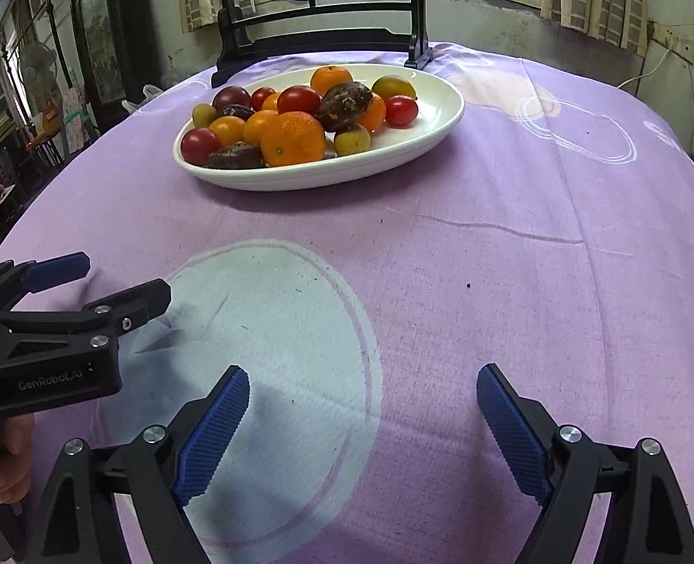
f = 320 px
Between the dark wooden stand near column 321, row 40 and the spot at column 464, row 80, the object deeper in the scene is the dark wooden stand near column 321, row 40.
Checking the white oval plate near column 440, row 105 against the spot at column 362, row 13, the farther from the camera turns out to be the spot at column 362, row 13.
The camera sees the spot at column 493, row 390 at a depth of 10 cm.
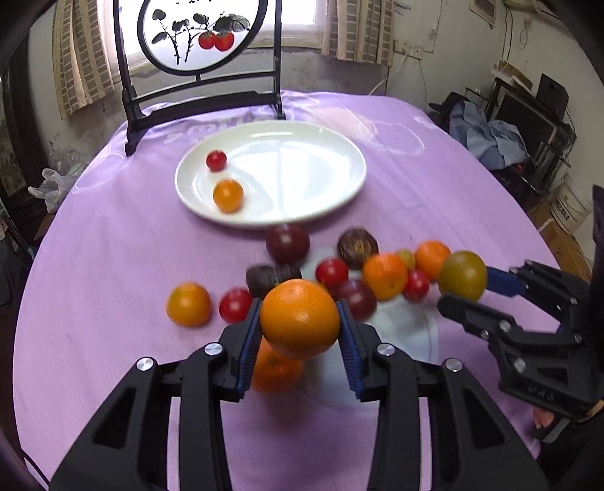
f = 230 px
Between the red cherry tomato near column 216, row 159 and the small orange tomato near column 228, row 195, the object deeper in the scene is the red cherry tomato.
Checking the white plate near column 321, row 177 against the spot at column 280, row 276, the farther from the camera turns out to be the white plate near column 321, row 177.
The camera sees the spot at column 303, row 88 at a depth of 96 cm.
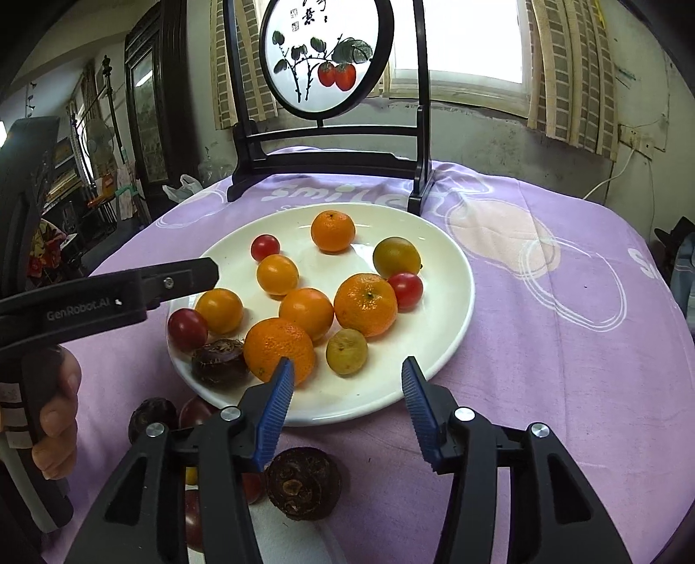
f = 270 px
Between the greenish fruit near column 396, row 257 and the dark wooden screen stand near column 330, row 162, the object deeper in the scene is the dark wooden screen stand.
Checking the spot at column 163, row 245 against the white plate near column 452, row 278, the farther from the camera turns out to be the spot at column 163, row 245.
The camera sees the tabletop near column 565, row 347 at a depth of 16 cm.
